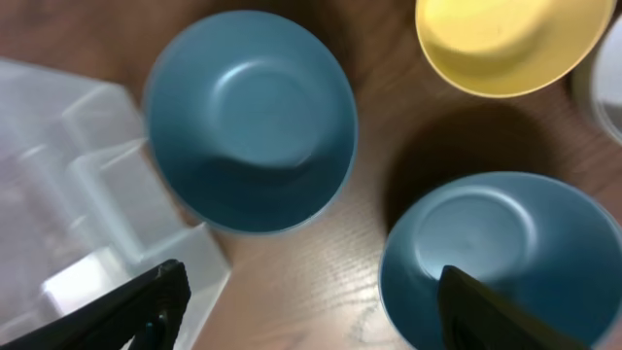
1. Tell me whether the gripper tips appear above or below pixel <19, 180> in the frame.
Below.
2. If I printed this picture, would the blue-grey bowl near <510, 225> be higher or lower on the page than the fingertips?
Higher.
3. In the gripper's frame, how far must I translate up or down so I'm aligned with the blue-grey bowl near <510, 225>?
8.4 cm down.
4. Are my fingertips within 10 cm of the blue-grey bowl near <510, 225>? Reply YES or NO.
NO.
